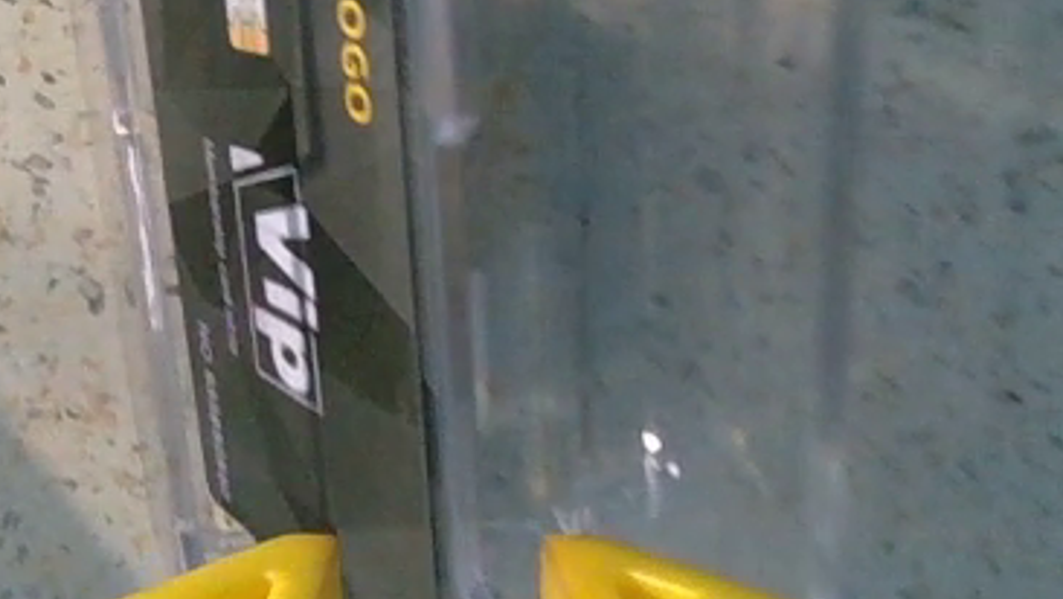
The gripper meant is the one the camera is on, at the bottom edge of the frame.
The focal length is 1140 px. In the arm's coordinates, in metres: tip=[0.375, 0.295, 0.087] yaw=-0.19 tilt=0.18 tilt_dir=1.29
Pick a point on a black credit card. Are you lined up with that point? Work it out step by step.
Black credit card: pixel (286, 303)
Where the gripper would land: (434, 439)
Gap right in the image ~ -0.017 m
Gap up in the image ~ 0.007 m
Image right, in the arm's axes = (cos(yaw), sin(yaw)) = (cos(-0.19), sin(-0.19)) = (0.982, -0.189)
Image up, in the arm's axes = (-sin(yaw), cos(yaw)) = (0.189, 0.982)
Move = gap right * image right + gap up * image up = -0.017 * (0.982, -0.189) + 0.007 * (0.189, 0.982) = (-0.015, 0.010) m
Goal = tip + move = (0.375, 0.295) + (-0.015, 0.010) = (0.360, 0.305) m
Distance to move = sqrt((-0.015)**2 + 0.010**2) = 0.018 m
Lined up (within 0.02 m)? 0.018 < 0.02, so yes
